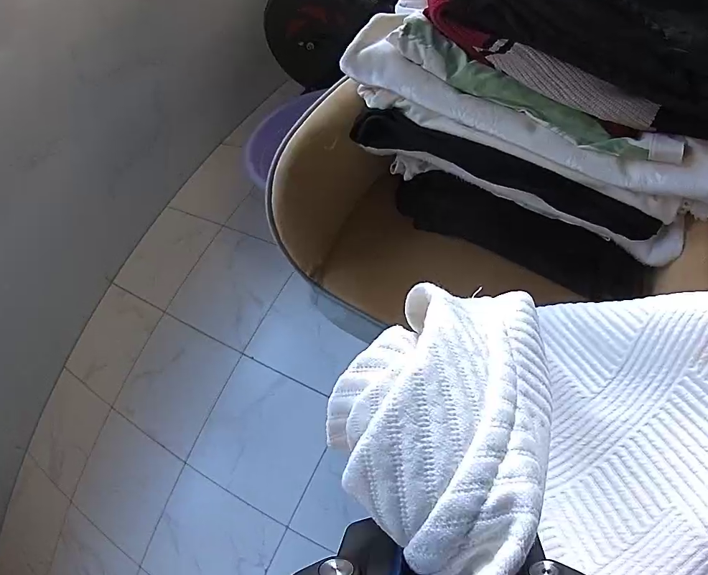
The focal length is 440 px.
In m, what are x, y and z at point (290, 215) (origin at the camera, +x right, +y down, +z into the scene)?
(-0.086, -0.096, 0.580)

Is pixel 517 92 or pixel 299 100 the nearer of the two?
pixel 517 92

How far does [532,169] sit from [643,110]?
14.1 centimetres

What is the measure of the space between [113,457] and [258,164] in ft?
2.910

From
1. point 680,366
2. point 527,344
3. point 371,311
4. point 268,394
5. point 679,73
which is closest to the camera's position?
point 527,344

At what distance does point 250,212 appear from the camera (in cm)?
131.1

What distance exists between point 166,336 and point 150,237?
388mm

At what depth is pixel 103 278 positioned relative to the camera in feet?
4.127

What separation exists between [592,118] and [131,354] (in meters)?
1.227

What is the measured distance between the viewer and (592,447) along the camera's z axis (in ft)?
0.465

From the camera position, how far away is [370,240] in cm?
65.2

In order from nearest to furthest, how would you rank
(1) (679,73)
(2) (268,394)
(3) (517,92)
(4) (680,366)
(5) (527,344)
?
(5) (527,344) → (4) (680,366) → (1) (679,73) → (3) (517,92) → (2) (268,394)

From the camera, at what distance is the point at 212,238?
1294mm

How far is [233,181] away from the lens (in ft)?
4.572

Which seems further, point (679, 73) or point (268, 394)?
point (268, 394)

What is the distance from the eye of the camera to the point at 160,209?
54.58 inches

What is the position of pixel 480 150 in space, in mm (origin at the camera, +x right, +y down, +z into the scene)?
(131, -155, 458)

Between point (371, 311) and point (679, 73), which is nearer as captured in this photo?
point (679, 73)

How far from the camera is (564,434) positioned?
0.149 meters

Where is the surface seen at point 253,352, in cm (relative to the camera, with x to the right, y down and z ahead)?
(-25.8, 15.5, 109.3)

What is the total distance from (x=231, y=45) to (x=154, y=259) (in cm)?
75.3

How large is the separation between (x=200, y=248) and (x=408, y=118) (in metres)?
0.967

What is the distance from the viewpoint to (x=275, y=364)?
1.067 meters
